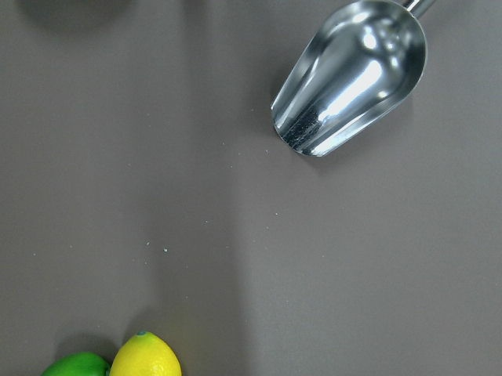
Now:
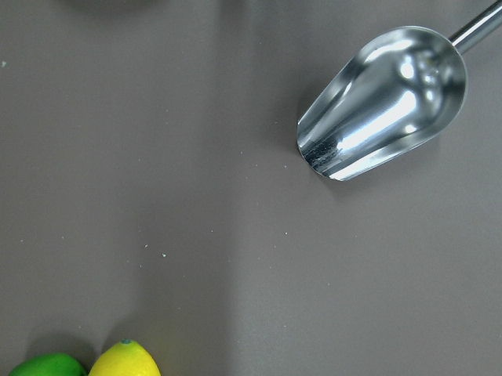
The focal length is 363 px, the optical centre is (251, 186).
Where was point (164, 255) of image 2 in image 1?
[165, 250]
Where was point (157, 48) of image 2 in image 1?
[130, 55]
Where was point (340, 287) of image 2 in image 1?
[334, 257]
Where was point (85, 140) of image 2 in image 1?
[77, 153]
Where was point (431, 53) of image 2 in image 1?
[389, 21]
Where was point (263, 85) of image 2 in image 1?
[235, 76]
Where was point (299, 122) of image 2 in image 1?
[272, 106]
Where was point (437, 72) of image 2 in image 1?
[398, 38]
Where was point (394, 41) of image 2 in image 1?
[353, 15]
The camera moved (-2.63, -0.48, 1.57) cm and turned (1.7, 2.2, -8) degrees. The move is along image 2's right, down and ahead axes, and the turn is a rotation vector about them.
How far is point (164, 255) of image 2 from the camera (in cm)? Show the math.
Same point in image 1: (165, 250)
Lens distortion: small
Corrected for the turn = (165, 250) rotated by (-1.7, -2.2, 8) degrees = (141, 248)
Parallax in x = 141 - 164 = -23 px
Pixels from centre = 141 - 251 = -110 px
Depth = (focal length * move right - pixels from centre * move ahead) / parallax = (363 * (-2.63) - (-110) * 1.57) / (-23) = (-954.69 - (-172.7)) / (-23) = -781.99 / (-23) = 34.0 cm
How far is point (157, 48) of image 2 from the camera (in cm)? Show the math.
Same point in image 1: (130, 55)
Lens distortion: small
Corrected for the turn = (130, 55) rotated by (-1.7, -2.2, 8) degrees = (135, 49)
Parallax in x = 135 - 157 = -22 px
Pixels from centre = 135 - 251 = -116 px
Depth = (focal length * move right - pixels from centre * move ahead) / parallax = (363 * (-2.63) - (-116) * 1.57) / (-22) = (-954.69 - (-182.12)) / (-22) = -772.57 / (-22) = 35.1 cm
